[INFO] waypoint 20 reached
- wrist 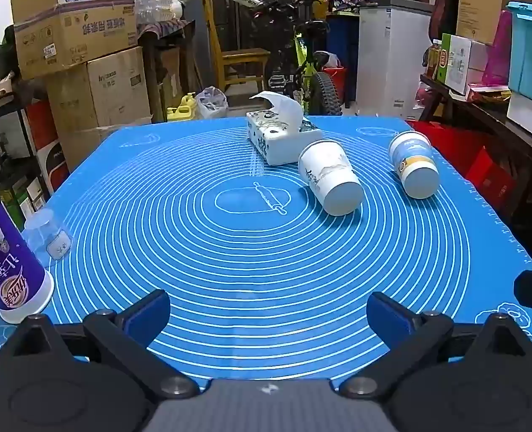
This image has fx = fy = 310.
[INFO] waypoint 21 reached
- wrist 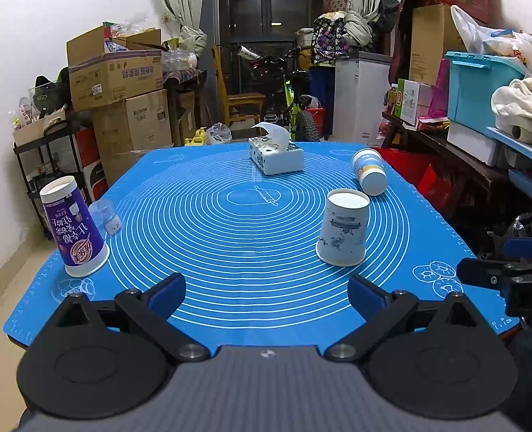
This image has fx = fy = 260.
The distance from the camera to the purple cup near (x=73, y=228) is 25.4 cm.
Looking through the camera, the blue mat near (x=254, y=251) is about 32.7 cm away.
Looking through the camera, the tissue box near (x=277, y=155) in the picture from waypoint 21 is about 50.6 cm away.
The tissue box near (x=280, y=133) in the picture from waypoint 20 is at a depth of 44.3 cm.
